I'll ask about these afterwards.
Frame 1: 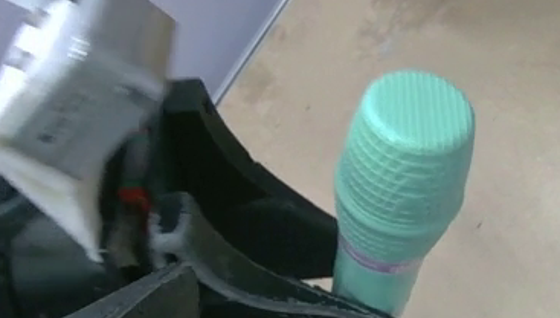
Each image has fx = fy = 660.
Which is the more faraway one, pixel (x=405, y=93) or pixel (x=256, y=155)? pixel (x=256, y=155)
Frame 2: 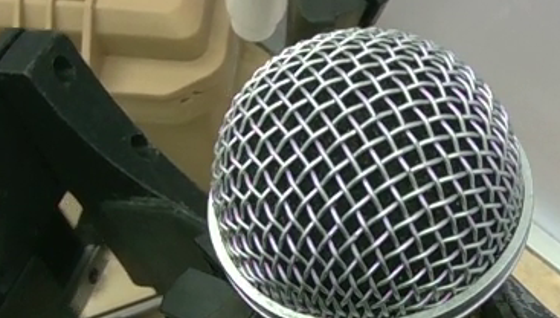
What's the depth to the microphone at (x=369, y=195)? 9.1 cm
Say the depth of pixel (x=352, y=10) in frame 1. 62.8 cm
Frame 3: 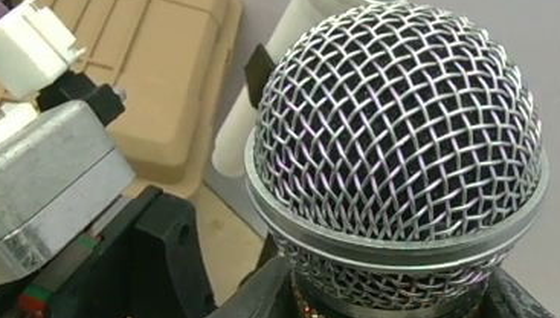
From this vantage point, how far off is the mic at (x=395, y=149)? 9.2 cm
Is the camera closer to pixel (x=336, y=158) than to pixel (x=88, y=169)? yes
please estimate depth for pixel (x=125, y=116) 43.6 cm
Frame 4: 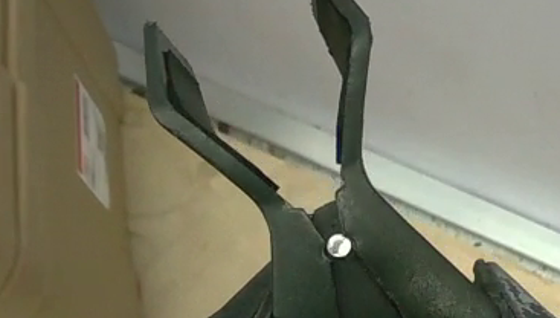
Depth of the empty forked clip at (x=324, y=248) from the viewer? 10.8 cm
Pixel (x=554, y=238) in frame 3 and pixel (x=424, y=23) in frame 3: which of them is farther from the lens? pixel (x=554, y=238) in frame 3
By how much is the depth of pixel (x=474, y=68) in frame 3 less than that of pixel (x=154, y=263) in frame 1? 10.8 cm
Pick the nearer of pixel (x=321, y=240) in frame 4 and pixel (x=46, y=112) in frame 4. pixel (x=321, y=240) in frame 4
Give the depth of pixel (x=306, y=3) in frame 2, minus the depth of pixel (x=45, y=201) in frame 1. 5.4 cm
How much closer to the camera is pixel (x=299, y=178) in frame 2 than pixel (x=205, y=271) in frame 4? 26.6 cm
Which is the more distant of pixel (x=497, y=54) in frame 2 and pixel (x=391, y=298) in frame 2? pixel (x=497, y=54) in frame 2
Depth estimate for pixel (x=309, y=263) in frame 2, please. 9.6 cm
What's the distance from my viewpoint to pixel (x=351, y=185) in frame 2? 9.2 cm
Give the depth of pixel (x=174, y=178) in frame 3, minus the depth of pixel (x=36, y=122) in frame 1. 26.6 cm
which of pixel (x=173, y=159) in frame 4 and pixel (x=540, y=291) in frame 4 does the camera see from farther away pixel (x=173, y=159) in frame 4
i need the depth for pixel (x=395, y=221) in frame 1 21.0 cm
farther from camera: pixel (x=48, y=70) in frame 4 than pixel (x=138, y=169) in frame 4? no
